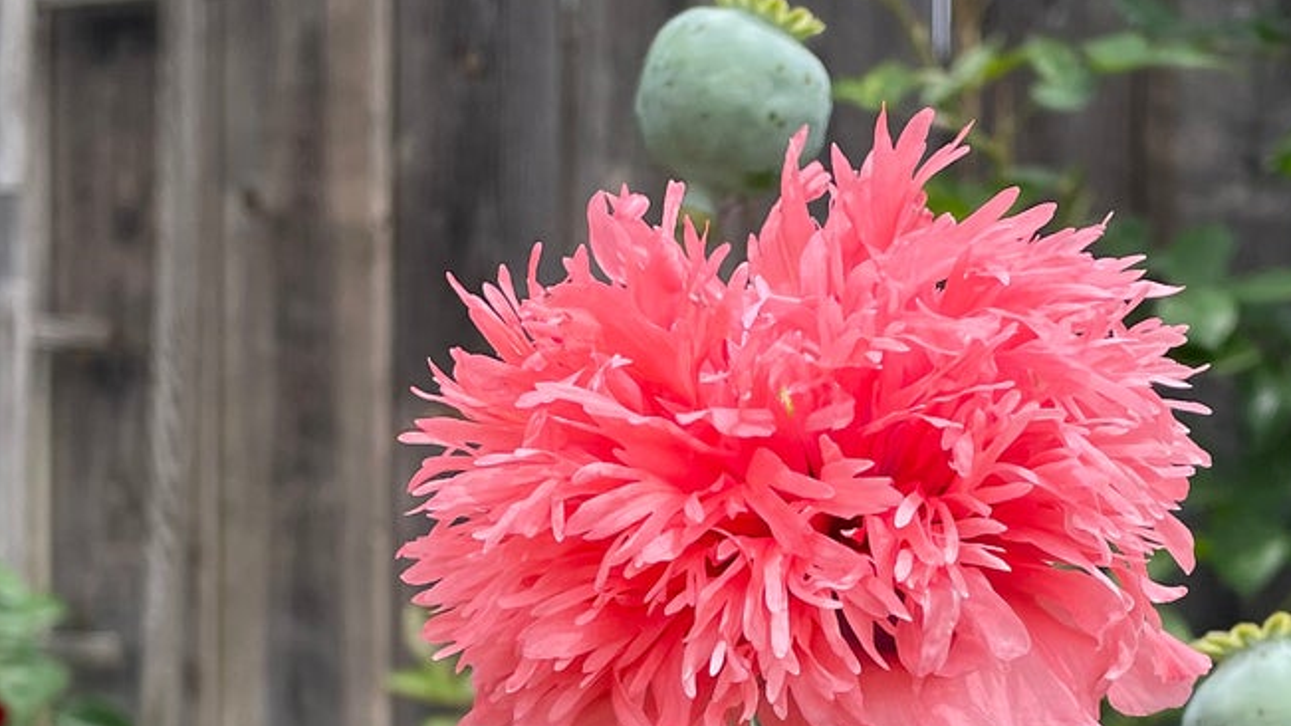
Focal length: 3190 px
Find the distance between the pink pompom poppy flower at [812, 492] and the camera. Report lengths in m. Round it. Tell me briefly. Approximately 0.39 m.
